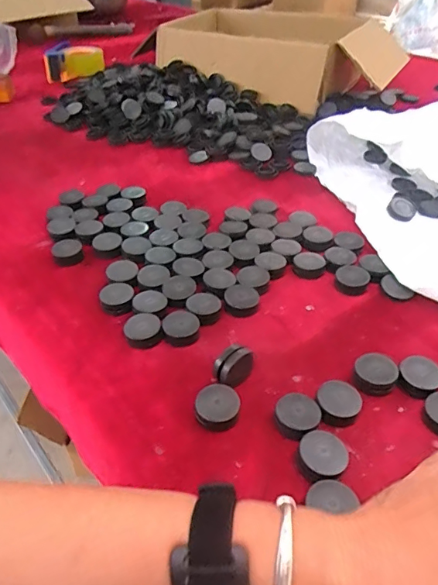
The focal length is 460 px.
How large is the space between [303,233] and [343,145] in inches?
10.67

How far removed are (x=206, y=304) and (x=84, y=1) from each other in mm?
1473

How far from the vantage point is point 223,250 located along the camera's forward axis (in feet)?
1.673

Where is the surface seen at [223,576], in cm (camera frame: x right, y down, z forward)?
(0.2, 12.7, 20.8)

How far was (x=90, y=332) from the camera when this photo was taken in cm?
42.0

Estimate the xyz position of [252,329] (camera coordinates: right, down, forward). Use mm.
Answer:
(31, 34, 432)

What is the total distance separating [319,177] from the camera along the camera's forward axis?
26.39 inches

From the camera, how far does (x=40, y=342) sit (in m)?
0.412

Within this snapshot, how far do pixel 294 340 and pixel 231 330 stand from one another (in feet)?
0.189

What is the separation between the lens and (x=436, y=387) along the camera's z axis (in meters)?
0.371

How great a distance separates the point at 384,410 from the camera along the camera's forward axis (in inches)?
14.39

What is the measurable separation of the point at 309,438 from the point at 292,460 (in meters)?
0.021

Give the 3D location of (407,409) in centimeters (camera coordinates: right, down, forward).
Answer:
(14.5, 9.0, 36.5)

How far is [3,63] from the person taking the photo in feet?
3.729

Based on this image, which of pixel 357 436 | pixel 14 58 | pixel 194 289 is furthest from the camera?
pixel 14 58

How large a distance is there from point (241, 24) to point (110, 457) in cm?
107.0

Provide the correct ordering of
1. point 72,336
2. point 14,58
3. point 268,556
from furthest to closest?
1. point 14,58
2. point 72,336
3. point 268,556

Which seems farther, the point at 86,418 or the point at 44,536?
the point at 86,418

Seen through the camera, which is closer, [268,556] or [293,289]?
[268,556]

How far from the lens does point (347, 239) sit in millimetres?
531

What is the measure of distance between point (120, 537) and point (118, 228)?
38.1cm

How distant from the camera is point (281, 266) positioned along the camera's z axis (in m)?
0.496

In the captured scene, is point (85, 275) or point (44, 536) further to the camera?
point (85, 275)
